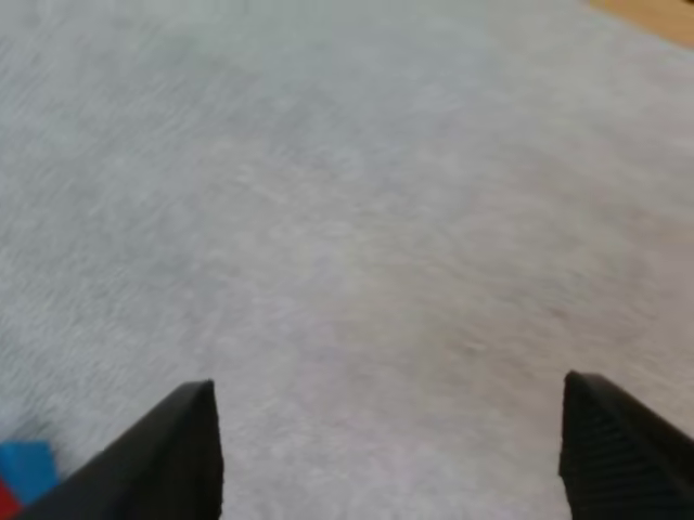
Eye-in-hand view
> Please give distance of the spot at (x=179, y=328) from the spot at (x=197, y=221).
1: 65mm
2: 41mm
1: 65mm
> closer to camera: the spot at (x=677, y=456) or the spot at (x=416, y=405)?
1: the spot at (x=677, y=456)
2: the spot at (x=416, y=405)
1: the spot at (x=677, y=456)
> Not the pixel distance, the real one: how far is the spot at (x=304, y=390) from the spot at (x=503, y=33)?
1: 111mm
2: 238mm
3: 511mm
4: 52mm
2: 238mm
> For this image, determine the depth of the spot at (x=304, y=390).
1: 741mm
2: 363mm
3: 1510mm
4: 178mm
2: 363mm
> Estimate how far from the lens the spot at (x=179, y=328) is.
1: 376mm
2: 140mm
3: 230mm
1: 376mm
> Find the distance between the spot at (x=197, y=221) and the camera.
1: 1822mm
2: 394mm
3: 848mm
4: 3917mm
2: 394mm
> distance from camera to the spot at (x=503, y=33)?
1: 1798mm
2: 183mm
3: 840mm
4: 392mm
4: 392mm
